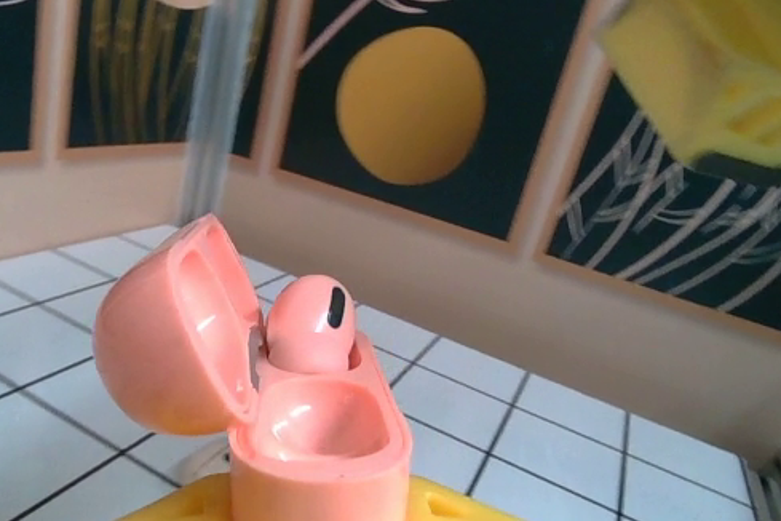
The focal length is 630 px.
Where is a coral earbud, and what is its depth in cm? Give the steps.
Pixel: (312, 320)
Edge pixels: (267, 324), (355, 324)
Size in the image = 355 − 267 = 88 px
Actual size ≈ 1.4 cm
Distance = focal length × actual size / size in the image = 630 × 1.4 / 88 = 10.0 cm
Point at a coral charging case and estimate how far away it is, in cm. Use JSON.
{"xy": [320, 441], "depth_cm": 7.9}
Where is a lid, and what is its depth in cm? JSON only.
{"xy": [178, 320], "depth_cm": 6.8}
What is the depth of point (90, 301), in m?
0.603
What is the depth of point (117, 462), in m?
0.401
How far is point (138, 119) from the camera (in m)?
0.748
